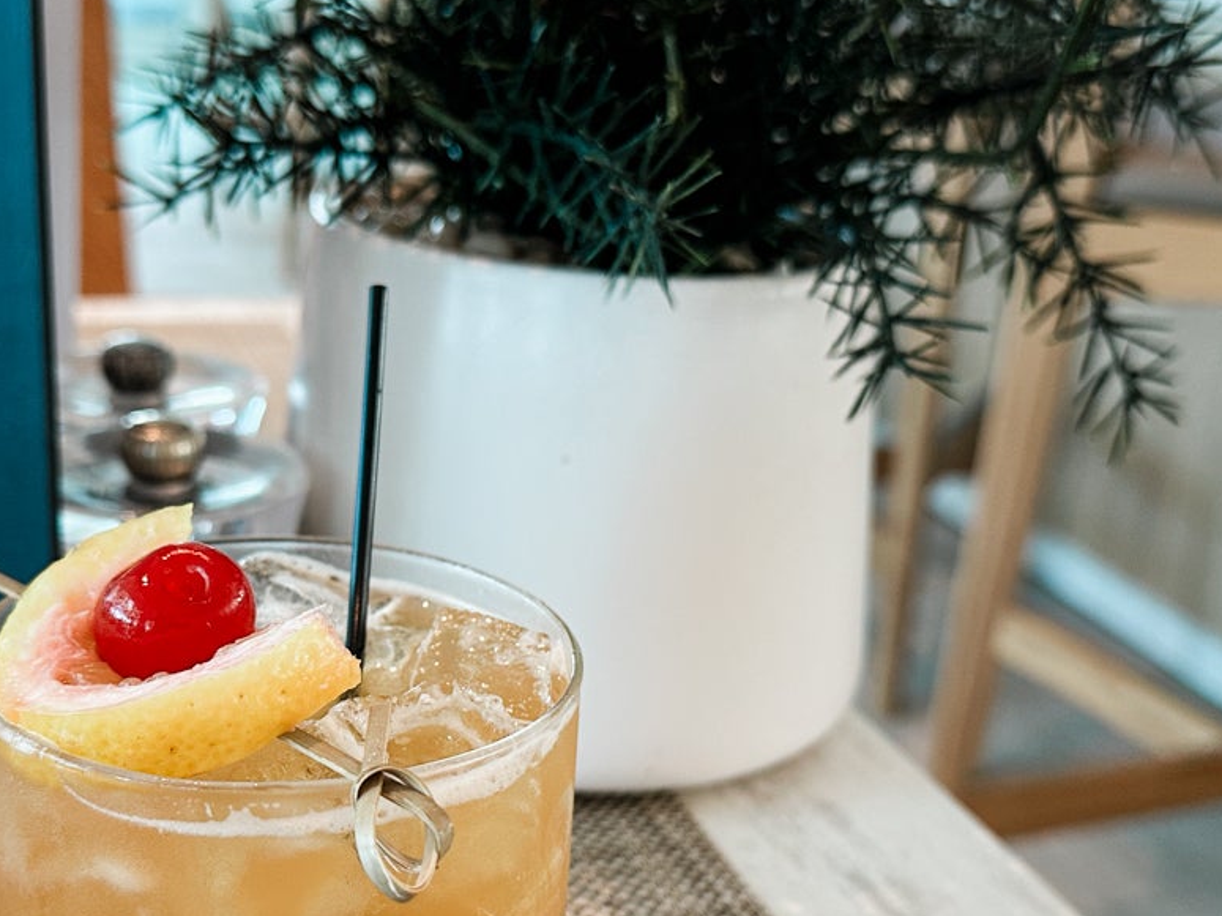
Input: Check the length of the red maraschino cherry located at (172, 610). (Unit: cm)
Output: 2.5 centimeters
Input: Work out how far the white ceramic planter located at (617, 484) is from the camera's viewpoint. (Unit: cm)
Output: 49.2 centimeters
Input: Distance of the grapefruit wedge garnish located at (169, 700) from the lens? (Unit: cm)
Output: 32.0 centimeters
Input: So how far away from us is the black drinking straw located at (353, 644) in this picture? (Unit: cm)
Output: 35.2 centimeters
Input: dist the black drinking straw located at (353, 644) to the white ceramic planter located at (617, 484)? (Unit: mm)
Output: 149 millimeters
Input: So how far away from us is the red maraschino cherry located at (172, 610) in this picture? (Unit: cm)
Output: 34.0 centimeters
